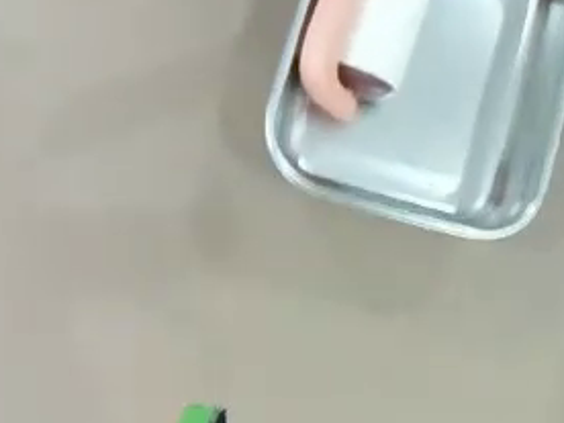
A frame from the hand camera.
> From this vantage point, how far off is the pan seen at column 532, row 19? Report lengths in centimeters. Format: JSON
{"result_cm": 36.4}
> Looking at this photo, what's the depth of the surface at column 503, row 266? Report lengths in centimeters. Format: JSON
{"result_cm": 36.4}
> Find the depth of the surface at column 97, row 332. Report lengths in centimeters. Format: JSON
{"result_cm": 36.0}
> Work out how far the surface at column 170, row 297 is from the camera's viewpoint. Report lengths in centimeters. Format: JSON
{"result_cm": 36.1}
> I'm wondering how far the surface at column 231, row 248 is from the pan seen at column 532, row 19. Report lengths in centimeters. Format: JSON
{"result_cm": 19.4}
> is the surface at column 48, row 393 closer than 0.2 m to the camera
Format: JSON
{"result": false}
